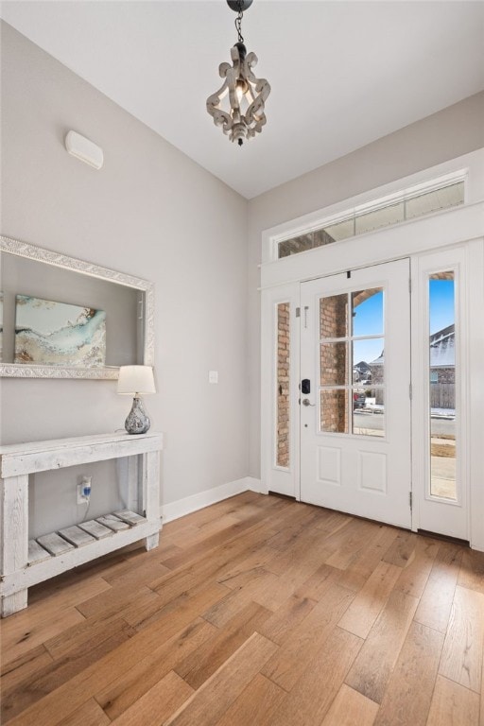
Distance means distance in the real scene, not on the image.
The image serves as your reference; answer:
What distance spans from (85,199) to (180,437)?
1.97 metres

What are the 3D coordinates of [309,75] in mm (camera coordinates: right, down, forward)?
(467, -1988, 2326)

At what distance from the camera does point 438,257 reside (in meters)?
2.55

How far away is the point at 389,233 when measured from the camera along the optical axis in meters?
2.76

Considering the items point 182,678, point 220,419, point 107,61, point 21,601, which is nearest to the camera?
point 182,678

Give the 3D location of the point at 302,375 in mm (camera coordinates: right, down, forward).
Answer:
(595, 124, 3285)

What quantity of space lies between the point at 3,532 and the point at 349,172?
3.64 meters

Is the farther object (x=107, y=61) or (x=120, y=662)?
(x=107, y=61)

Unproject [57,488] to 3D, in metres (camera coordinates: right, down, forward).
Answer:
(-1.17, 0.79, 2.13)

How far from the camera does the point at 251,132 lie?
157cm

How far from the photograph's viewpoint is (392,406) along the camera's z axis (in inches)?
107

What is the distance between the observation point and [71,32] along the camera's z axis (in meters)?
2.04

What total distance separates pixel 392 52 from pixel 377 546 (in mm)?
3307

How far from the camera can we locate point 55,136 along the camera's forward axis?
7.19 ft

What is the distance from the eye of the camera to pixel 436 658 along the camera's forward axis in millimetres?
1416

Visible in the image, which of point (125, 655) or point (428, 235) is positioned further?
point (428, 235)

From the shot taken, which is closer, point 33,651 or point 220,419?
point 33,651

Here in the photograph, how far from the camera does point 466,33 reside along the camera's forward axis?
2057mm

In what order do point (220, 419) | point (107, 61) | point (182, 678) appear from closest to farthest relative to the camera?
point (182, 678) < point (107, 61) < point (220, 419)

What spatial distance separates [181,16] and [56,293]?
5.89 feet

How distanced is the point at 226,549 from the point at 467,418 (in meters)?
1.93

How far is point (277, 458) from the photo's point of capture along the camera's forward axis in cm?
350

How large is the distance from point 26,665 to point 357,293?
3098mm
